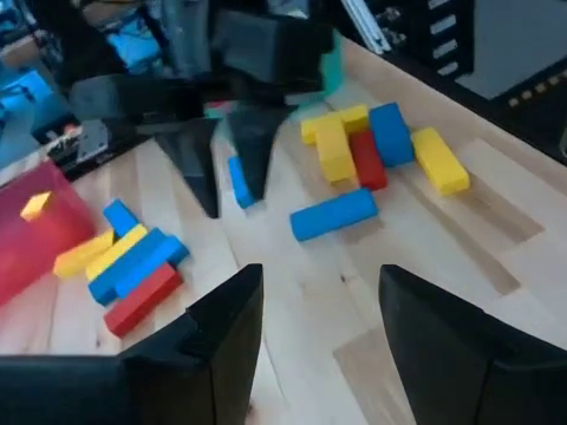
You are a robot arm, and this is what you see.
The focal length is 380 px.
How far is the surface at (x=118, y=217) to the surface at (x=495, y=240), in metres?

0.388 m

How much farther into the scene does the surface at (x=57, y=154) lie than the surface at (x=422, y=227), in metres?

Close to 0.347 m.

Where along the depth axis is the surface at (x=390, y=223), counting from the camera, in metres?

Looks like 0.321 m.

